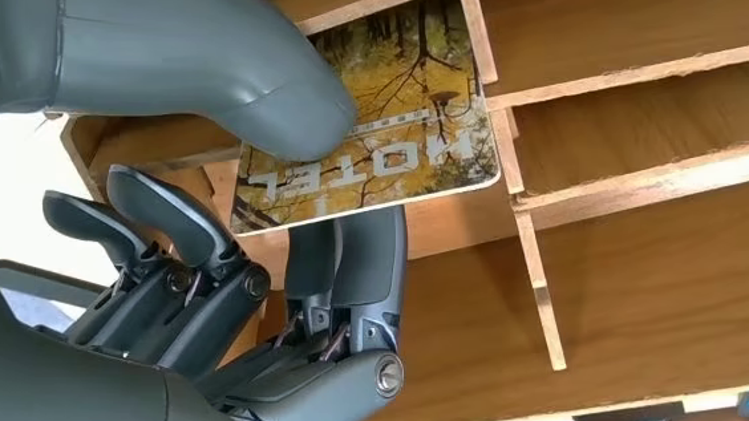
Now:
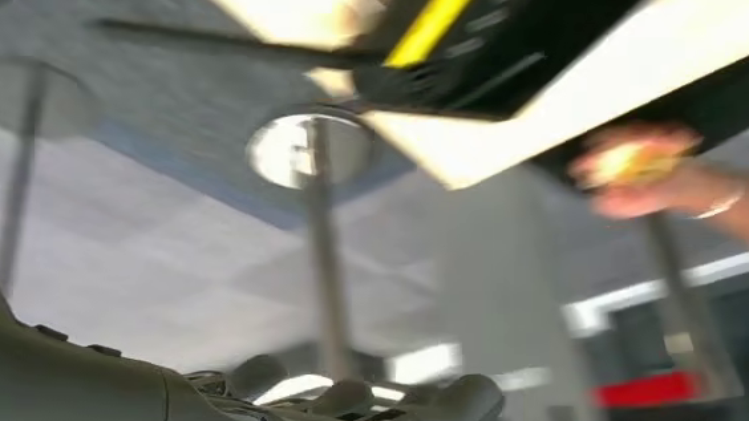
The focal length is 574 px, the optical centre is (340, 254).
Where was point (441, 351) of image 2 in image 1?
out of view
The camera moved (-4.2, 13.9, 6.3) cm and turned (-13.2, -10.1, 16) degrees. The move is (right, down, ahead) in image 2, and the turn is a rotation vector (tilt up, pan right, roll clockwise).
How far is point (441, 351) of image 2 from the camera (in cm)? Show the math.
Same point in image 1: out of view, so can't triangulate
Depth by eye: about 339.6 cm
